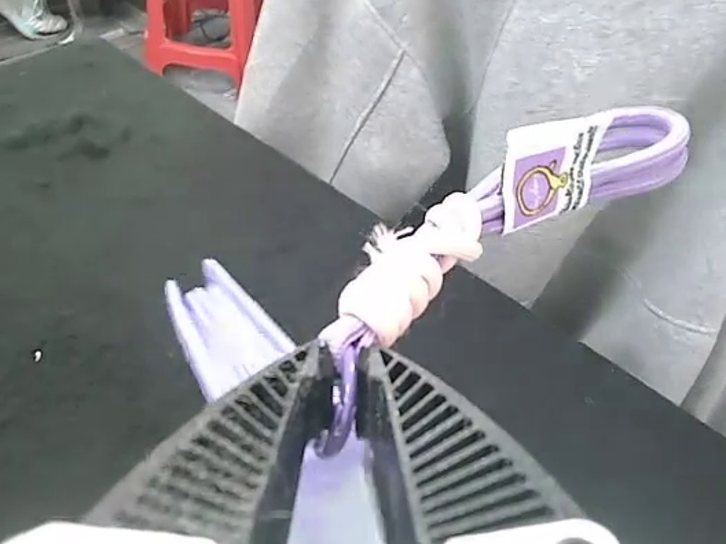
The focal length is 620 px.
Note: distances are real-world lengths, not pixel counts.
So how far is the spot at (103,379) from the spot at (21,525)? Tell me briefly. Roughly 8.9 cm in a straight line.
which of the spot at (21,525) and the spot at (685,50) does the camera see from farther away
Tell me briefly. The spot at (685,50), it's more distant.
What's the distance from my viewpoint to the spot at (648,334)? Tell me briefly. The spot at (648,334) sits about 58.5 cm away.
